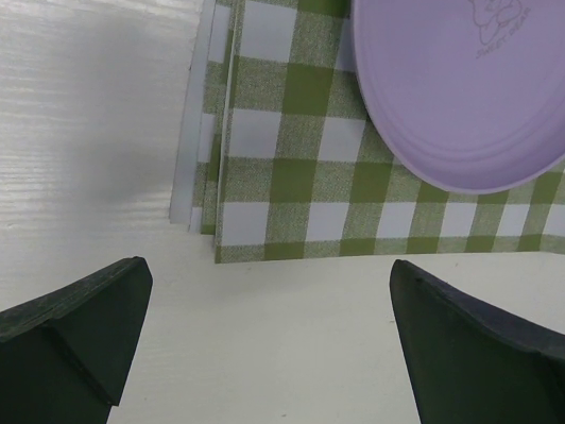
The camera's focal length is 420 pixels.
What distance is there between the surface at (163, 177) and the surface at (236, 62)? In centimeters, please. 6.5cm
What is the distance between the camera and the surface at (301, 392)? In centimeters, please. 29.6cm
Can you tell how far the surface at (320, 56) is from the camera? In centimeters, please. 20.7cm
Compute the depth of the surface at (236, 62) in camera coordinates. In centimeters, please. 19.4cm
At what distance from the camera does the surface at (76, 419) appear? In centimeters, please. 9.9cm
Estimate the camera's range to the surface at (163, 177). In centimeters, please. 20.4cm
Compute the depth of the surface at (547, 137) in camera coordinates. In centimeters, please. 26.2cm
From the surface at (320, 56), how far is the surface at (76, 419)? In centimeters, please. 18.1cm
